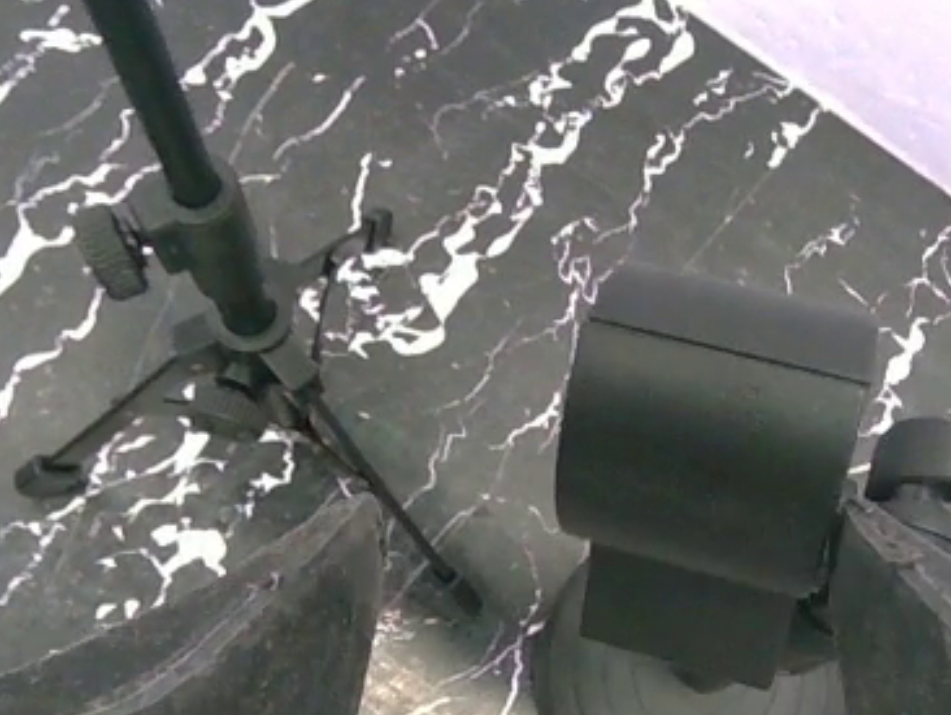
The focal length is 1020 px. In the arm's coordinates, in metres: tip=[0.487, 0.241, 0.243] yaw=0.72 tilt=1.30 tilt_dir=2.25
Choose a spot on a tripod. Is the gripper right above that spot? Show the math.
Tripod: at (250, 378)
Spot straight below the gripper: (601, 525)
Offset right in the image ≈ -0.083 m
Offset up in the image ≈ 0.077 m
Image right, in the arm's axes = (cos(yaw), sin(yaw)) = (cos(0.72), sin(0.72)) = (0.752, 0.659)
Image up, in the arm's axes = (-sin(yaw), cos(yaw)) = (-0.659, 0.752)
Move = offset right * image right + offset up * image up = -0.083 * (0.752, 0.659) + 0.077 * (-0.659, 0.752) = (-0.113, 0.003) m
Goal = tip + move = (0.487, 0.241) + (-0.113, 0.003) = (0.374, 0.244) m
Distance to move = sqrt((-0.113)^2 + 0.003^2) = 0.113 m
Lined up (within 0.02 m)? 0.113 >= 0.02, so no
